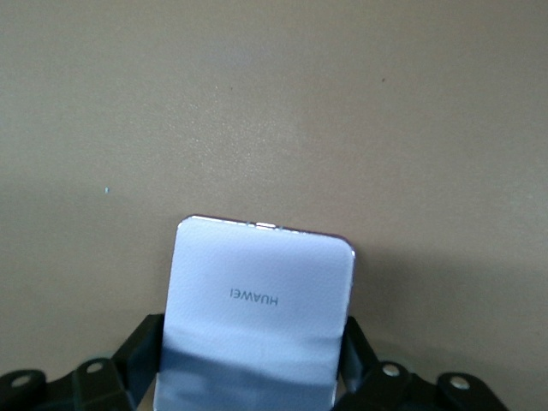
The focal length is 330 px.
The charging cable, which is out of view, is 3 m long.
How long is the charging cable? 3 m
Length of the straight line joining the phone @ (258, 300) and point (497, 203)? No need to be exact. My estimate is 11 centimeters.
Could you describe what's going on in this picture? A flat, pale device with rounded corners and HUAWEI printed on it sits between the black fingers of a gripper. Behind it is a plain beige-brown surface with a few tiny specks. The printed brand name appears upside down.
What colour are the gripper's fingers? Black
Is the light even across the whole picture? No, there are some shadows
